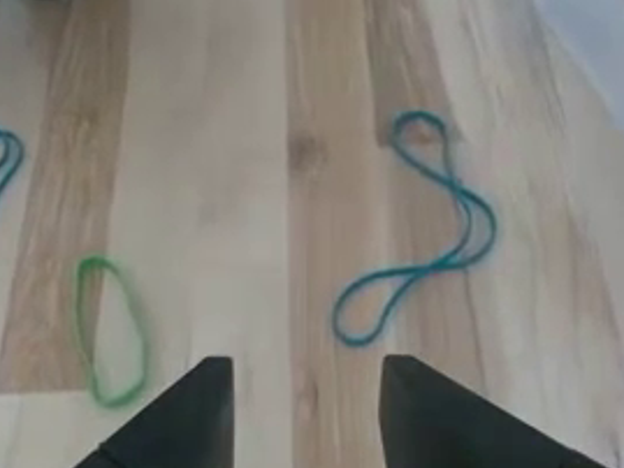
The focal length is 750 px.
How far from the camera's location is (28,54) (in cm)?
42.6

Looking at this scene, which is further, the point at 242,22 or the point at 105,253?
the point at 242,22

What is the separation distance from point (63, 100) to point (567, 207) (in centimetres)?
26.2

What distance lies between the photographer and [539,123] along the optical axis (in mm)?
366

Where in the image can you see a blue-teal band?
[437,265]

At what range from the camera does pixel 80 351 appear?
1.071 feet

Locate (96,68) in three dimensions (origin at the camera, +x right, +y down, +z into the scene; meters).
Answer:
(-0.121, -0.093, 0.415)

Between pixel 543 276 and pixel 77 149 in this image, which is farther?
pixel 77 149

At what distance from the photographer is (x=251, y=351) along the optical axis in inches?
12.59

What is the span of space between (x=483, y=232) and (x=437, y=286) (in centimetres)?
3.3

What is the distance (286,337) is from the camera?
322 millimetres

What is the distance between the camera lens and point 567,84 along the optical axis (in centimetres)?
37.6

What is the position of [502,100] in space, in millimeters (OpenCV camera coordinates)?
(90, -64, 375)

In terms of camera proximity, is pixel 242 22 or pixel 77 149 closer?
pixel 77 149

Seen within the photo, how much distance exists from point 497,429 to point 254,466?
227mm

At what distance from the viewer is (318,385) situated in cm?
31.0

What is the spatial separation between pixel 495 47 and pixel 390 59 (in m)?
0.052

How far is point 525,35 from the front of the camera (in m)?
0.395
